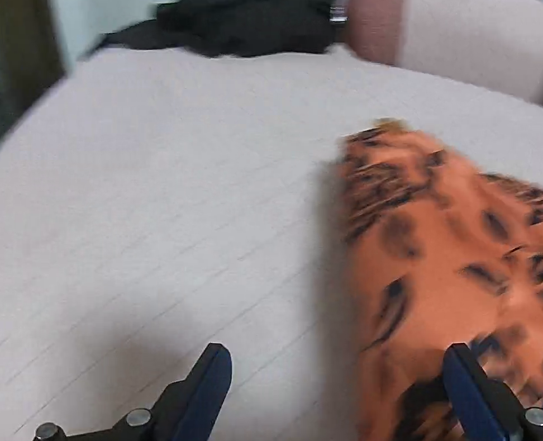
[INFO] the surface at (86,269) compared to the surface at (412,55), nearer: the surface at (86,269)
[INFO] the surface at (189,9) range from camera: 521 mm
[INFO] the surface at (135,40) z-depth: 577 mm
[INFO] viewer distance to the surface at (48,313): 218 mm
[INFO] farther target (the surface at (391,307), the surface at (134,342)): the surface at (134,342)
